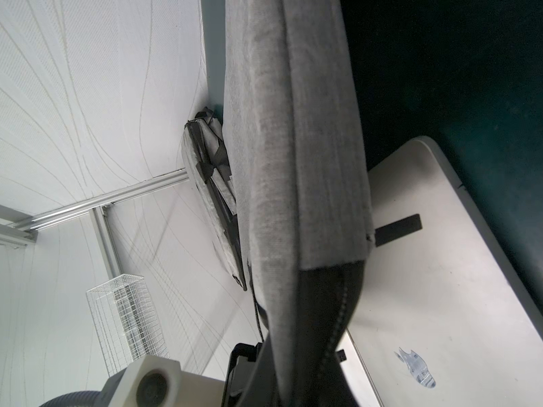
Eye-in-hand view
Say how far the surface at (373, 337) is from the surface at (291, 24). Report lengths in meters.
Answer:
0.272 m
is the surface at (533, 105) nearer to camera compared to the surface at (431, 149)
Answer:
yes
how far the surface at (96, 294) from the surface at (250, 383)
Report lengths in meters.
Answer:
0.832 m
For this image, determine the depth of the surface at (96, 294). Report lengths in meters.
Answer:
0.706 m
